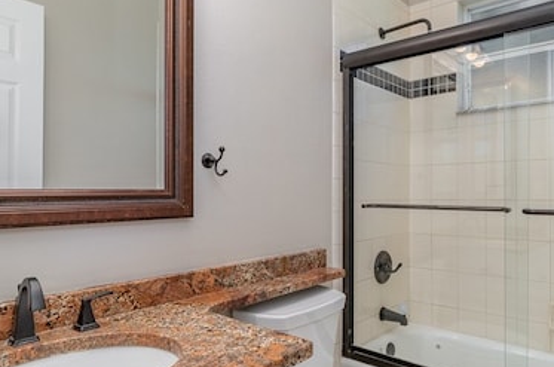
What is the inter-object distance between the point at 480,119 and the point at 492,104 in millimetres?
86

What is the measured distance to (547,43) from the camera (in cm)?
174

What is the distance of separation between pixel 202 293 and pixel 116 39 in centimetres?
76

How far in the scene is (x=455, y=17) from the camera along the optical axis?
2271 millimetres

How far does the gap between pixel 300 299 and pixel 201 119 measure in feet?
2.24

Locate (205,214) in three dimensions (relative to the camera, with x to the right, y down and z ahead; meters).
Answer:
(-0.22, 0.10, 1.36)

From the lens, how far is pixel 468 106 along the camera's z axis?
2064 millimetres

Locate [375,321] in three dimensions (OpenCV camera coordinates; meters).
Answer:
(0.49, 0.68, 2.02)

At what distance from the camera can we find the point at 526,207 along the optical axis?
187 cm

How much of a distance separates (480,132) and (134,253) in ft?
5.55

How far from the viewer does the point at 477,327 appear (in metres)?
1.99

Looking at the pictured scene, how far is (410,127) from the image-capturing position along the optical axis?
2272mm

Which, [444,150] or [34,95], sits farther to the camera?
[444,150]

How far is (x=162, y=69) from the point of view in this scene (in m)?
1.26

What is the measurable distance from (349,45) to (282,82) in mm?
530

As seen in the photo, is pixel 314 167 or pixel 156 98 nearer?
pixel 156 98

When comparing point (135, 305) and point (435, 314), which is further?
point (435, 314)

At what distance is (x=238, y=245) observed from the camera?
4.76ft

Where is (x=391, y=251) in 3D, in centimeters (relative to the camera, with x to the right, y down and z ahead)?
(60, 36, 216)

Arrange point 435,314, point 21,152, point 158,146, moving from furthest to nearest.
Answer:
1. point 435,314
2. point 158,146
3. point 21,152

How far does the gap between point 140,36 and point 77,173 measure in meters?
0.43

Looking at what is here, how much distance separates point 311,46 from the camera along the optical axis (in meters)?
1.79

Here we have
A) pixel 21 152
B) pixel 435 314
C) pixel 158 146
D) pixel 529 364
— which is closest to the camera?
pixel 21 152
